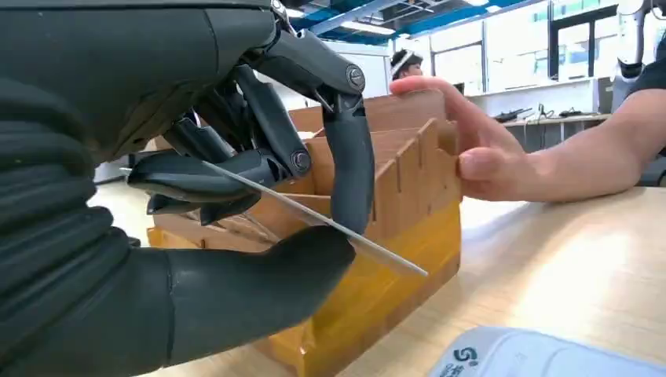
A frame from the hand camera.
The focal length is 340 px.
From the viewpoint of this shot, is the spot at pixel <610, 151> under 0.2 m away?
no
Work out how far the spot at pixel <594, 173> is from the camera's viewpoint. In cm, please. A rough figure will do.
36 cm
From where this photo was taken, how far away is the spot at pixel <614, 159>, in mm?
370 mm
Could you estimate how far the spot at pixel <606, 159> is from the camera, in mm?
367 mm
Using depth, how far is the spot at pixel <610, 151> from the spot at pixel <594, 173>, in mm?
39 mm
